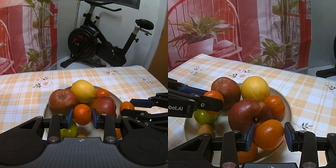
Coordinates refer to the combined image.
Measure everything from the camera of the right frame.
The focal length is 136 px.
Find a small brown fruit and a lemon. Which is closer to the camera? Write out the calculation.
Small brown fruit: pixel (205, 129), depth ≈ 20.0 cm
Lemon: pixel (255, 88), depth ≈ 24.4 cm
Compare the depths: 20.0 < 24.4
Answer: small brown fruit
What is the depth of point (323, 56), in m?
1.360
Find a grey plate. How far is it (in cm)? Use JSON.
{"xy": [286, 106], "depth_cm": 24.0}
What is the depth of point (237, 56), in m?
0.738
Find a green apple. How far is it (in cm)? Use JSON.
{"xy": [204, 116], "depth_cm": 21.4}
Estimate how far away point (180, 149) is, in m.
0.062
